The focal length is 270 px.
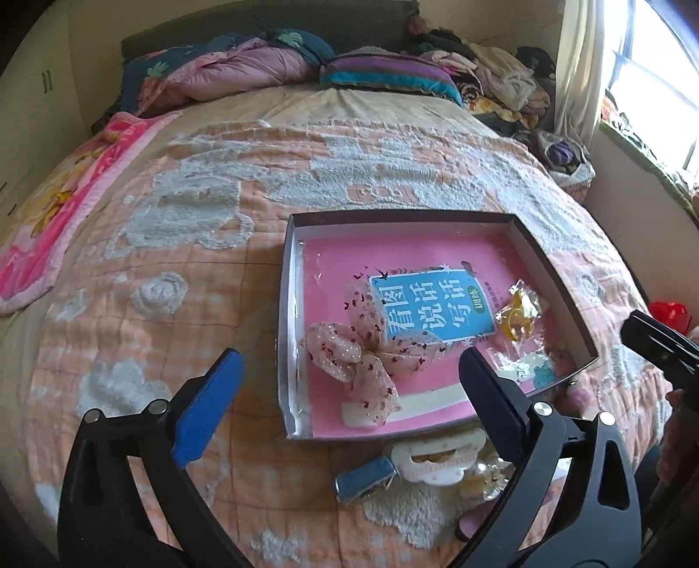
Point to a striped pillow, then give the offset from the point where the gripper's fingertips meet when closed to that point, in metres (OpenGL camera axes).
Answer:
(389, 72), offset (0.161, 0.853, -0.701)

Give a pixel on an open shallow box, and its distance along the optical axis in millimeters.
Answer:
[286,332], 210 millimeters

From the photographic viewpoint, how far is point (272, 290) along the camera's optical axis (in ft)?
0.85

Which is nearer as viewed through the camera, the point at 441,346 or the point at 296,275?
the point at 441,346

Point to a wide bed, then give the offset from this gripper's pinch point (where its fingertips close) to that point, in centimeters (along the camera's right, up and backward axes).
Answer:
[184,280], offset (-18.3, 3.3, -12.9)

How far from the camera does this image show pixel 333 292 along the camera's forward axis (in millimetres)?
264

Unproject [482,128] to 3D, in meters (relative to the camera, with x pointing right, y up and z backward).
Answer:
(0.431, 0.485, -0.695)

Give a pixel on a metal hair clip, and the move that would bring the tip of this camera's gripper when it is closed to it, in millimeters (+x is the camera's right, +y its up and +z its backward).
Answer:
[365,479], offset (11, -94, -7)

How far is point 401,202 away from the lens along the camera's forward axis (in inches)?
14.61

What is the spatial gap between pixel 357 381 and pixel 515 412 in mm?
132

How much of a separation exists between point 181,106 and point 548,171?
1.81 metres

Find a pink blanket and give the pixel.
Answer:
(57, 201)

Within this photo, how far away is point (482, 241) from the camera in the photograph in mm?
322

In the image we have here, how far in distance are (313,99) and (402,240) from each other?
715 millimetres

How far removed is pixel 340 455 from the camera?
170 millimetres

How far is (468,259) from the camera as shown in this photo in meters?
0.30

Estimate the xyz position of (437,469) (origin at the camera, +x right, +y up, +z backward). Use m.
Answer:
(0.062, -0.134, -0.147)

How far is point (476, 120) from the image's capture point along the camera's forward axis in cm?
75.7

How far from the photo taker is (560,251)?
0.33m

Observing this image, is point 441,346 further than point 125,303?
No
